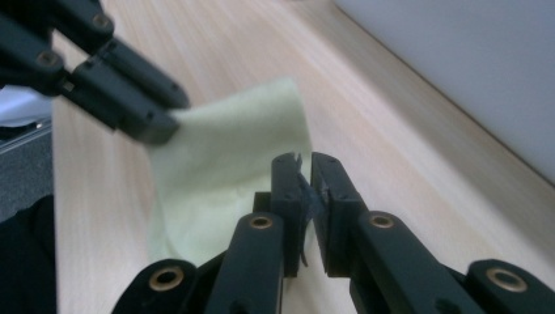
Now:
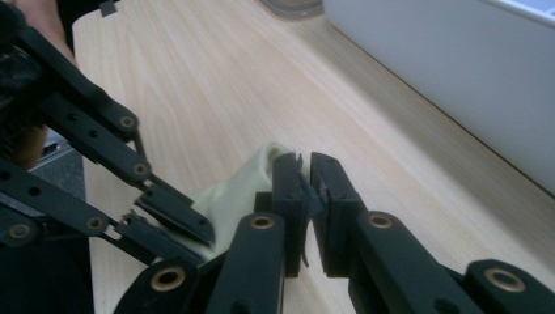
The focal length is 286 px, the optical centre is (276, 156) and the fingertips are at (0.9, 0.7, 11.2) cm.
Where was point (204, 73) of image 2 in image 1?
[194, 54]
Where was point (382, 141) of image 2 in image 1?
[389, 136]
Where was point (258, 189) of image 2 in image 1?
[257, 189]
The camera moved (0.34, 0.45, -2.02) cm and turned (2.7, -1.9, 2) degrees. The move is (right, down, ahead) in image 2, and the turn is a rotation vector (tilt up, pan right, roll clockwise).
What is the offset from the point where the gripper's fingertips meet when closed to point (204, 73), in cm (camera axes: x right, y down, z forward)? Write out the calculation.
Match in image 1: (194, 54)
Lens distortion: small
Without the rotation = (194, 54) rotated by (-2.7, 1.9, -2) degrees = (202, 72)
Shift in x = 202 - 204 = -2 px, too small to triangulate
Estimated depth ≈ 26.3 cm
Right of the camera = (x - centre x) · depth / focal length = (204 - 276) · 26.3 / 286 = -6.6 cm
Down from the camera = (y - centre y) · depth / focal length = (73 - 156) · 26.3 / 286 = -7.6 cm
From the fingertips = (right, down, depth) - fingertips = (-6.6, -7.6, 26.3) - (0.9, 0.7, 11.2) = (-7.5, -8.3, 15.1) cm
Between the fingers? no
